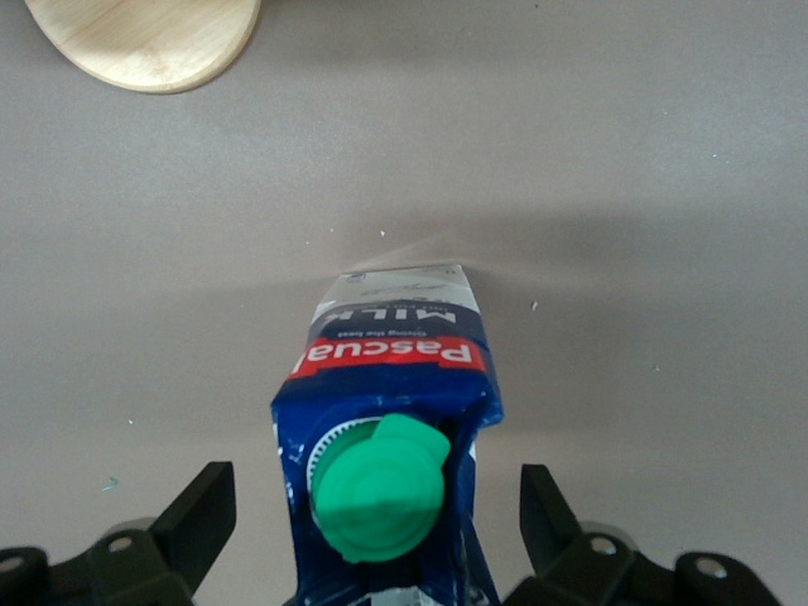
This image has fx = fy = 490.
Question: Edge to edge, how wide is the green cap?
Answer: The green cap has a width of 31 millimeters.

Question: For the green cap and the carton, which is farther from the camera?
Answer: Of the green cap and the carton, the more distant from the viewpoint is the carton.

